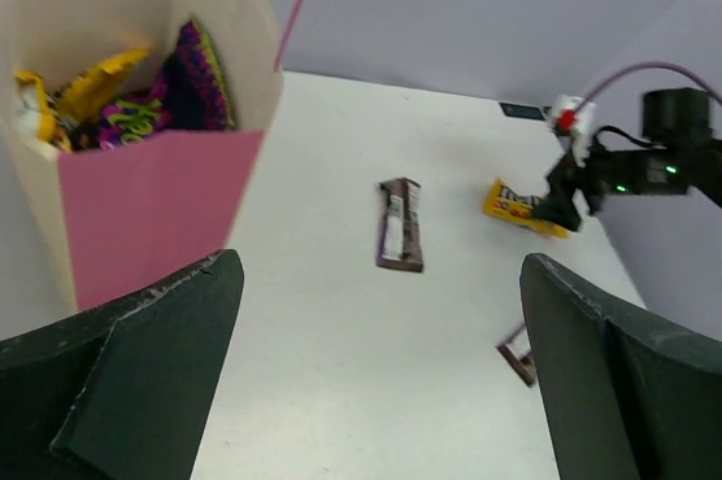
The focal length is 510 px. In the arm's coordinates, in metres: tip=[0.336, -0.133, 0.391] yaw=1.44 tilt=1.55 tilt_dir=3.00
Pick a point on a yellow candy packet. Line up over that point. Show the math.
Yellow candy packet: at (82, 100)
Where the gripper would land: (168, 475)
Gap right in the image ~ -0.159 m
Gap up in the image ~ 0.255 m
Image right, in the arm's axes = (cos(yaw), sin(yaw)) = (cos(1.44), sin(1.44)) = (0.130, 0.991)
Image up, in the arm's axes = (-sin(yaw), cos(yaw)) = (-0.991, 0.130)
Move = gap right * image right + gap up * image up = -0.159 * (0.130, 0.991) + 0.255 * (-0.991, 0.130) = (-0.273, -0.124) m
Target = tip + move = (0.336, -0.133) + (-0.273, -0.124) = (0.063, -0.257) m
Distance to move = sqrt((-0.273)**2 + (-0.124)**2) = 0.300 m
Lined up to begin with (within 0.02 m)? 0.300 >= 0.02, so no
